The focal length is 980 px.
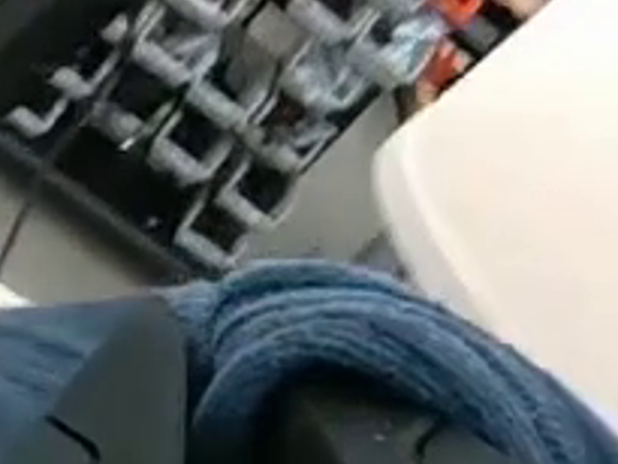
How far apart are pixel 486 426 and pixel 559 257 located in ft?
0.87

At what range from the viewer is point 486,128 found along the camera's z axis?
0.38 meters

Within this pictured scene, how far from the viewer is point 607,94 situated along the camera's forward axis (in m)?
0.35

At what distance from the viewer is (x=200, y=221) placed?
7.843 ft

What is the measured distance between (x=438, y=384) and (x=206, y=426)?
20mm

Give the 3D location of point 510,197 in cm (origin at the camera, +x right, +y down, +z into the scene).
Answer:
(6.7, -1.3, 35.7)

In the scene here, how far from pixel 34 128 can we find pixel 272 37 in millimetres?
615

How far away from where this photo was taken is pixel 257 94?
2283 mm

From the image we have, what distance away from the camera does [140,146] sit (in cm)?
230.6

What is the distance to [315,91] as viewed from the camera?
2247 mm

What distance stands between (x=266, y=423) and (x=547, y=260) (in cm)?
26.7

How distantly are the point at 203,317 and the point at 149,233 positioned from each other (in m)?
2.32

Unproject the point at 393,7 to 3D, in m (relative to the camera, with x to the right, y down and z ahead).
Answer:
(0.173, -0.489, 2.161)

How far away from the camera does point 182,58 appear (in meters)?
2.22

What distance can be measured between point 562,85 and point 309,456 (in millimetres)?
310

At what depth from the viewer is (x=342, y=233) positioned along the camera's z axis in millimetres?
3332

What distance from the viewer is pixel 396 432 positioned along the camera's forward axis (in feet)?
0.24

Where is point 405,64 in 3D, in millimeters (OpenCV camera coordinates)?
(201, -373, 2221)
